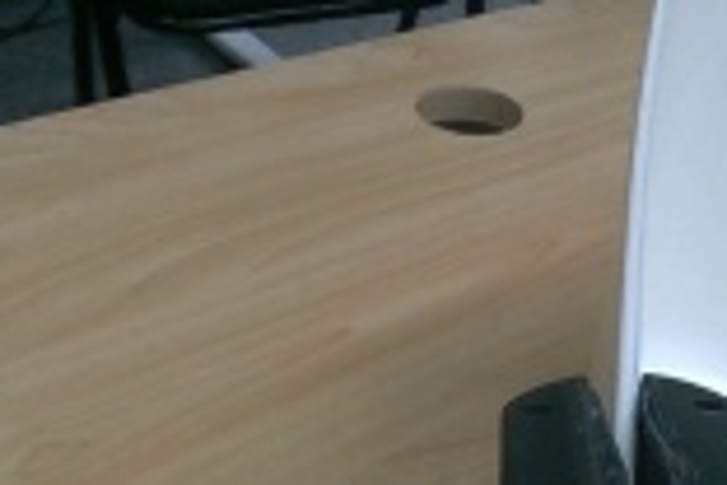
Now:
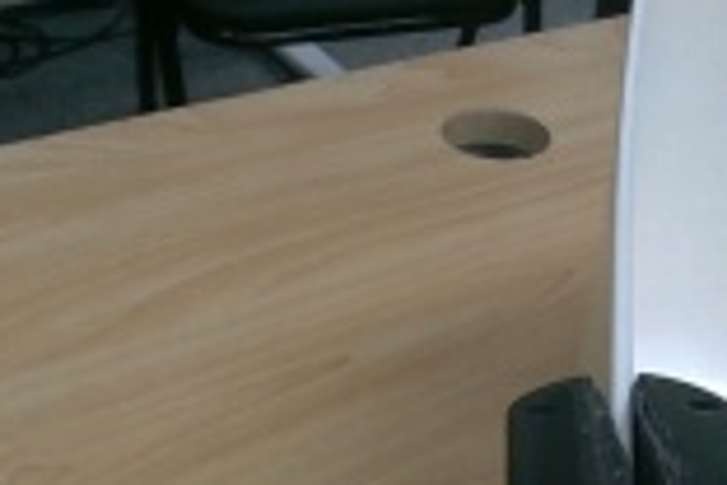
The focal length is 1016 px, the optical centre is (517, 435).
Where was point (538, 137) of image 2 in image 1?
[510, 113]
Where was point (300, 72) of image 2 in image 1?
[235, 59]
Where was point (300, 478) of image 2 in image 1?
[317, 444]
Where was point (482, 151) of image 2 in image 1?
[457, 127]
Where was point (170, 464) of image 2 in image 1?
[187, 436]
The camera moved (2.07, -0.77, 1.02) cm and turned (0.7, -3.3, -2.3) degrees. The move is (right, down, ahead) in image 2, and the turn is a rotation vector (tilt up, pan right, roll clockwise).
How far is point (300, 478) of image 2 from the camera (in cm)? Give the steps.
Match in image 1: (317, 444)
Lens distortion: small
Without the rotation = (317, 444) rotated by (-0.7, 3.3, 2.3) degrees = (377, 449)
Parallax in x = 377 - 300 = 77 px
Pixels from centre = 377 - 517 = -140 px
Depth = (focal length * move right - pixels from centre * move ahead) / parallax = (1016 * 2.07 - (-140) * 1.02) / 77 = (2103.12 - (-142.8)) / 77 = 2245.92 / 77 = 29.2 cm
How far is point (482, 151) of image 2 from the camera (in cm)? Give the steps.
Match in image 1: (457, 127)
Lens distortion: small
Without the rotation = (457, 127) rotated by (-0.7, 3.3, 2.3) degrees = (528, 140)
Parallax in x = 528 - 482 = 46 px
Pixels from centre = 528 - 517 = 11 px
Depth = (focal length * move right - pixels from centre * move ahead) / parallax = (1016 * 2.07 - 11 * 1.02) / 46 = (2103.12 - 11.22) / 46 = 2091.9 / 46 = 45.5 cm
